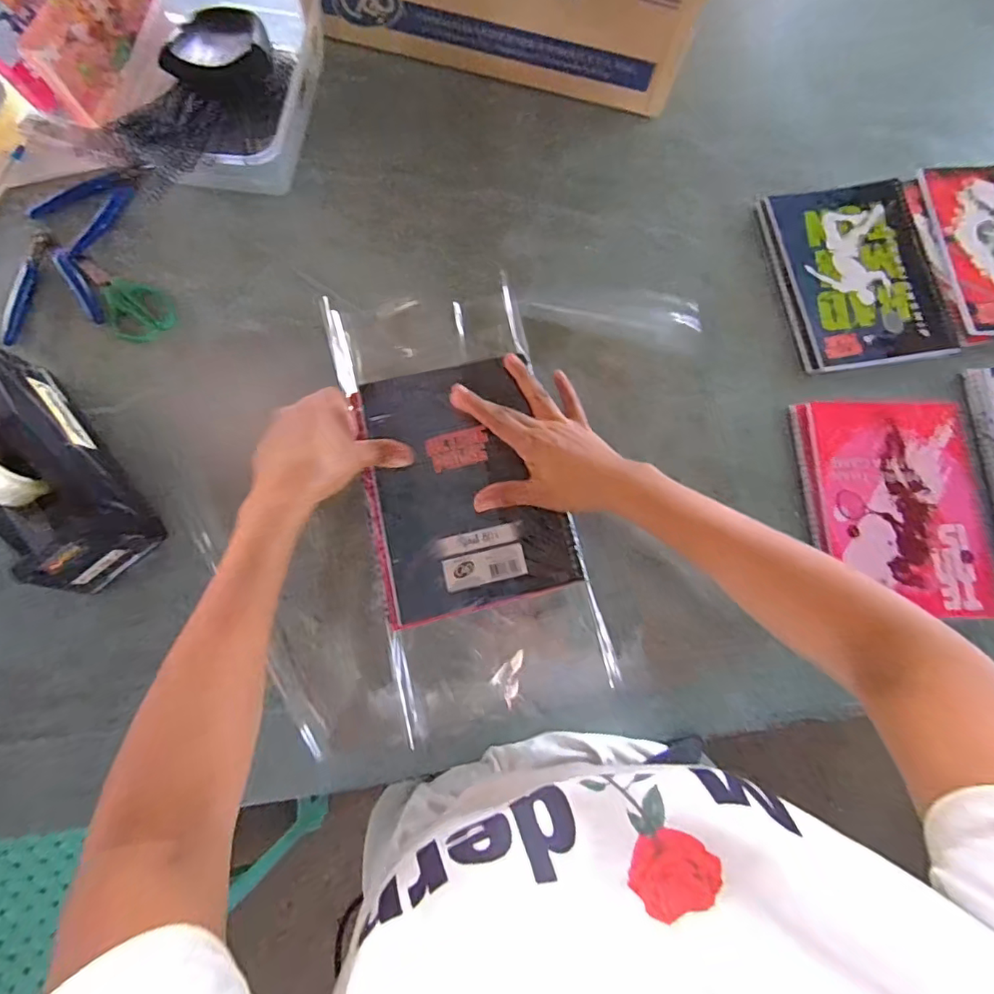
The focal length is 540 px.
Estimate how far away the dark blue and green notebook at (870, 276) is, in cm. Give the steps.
Edge pixels: (830, 189), (884, 364)
Real span ≈ 18.4 cm
Apparent span = sqrt((884 - 830)^2 + (364 - 189)^2) = 183 px
Distance = focal length * real span / apparent span = 540 * 18.4 / 183 = 54.3 cm
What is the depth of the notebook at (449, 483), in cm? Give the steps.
Edge pixels: (429, 371), (488, 606)
Real span ≈ 19.9 cm
Apparent span = sqrt((488 - 429)^2 + (606 - 371)^2) = 242 px
Distance = focal length * real span / apparent span = 540 * 19.9 / 242 = 44.4 cm
